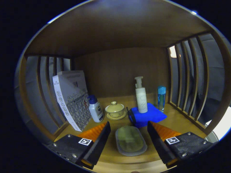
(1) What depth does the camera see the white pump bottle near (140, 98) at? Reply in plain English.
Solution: The camera sees the white pump bottle near (140, 98) at a depth of 0.308 m.
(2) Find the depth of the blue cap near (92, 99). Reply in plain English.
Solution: From the look of it, the blue cap near (92, 99) is 0.293 m from the camera.
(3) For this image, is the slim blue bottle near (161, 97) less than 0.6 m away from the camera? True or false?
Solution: true
